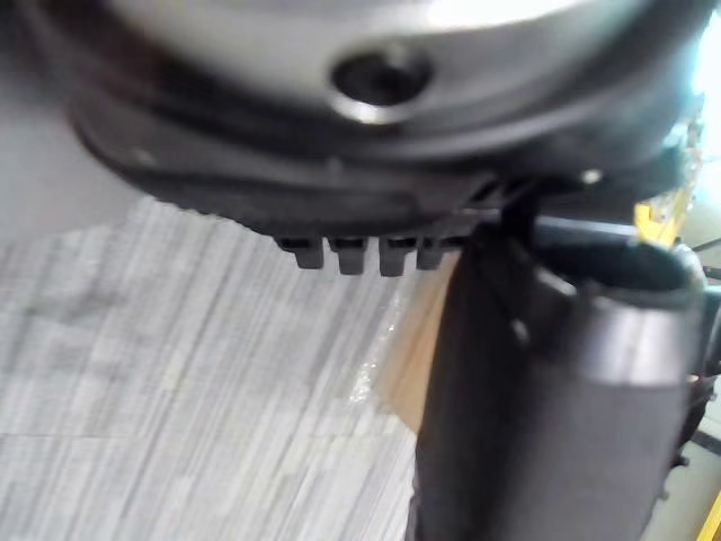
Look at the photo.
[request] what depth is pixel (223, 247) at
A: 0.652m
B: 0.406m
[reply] A
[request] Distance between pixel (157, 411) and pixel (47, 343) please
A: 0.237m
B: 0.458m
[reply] A
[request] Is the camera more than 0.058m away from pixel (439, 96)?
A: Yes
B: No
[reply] B
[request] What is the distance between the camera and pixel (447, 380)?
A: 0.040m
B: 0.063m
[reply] B
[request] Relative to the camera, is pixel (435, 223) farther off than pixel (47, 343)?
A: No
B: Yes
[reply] A
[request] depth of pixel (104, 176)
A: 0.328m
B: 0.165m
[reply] B
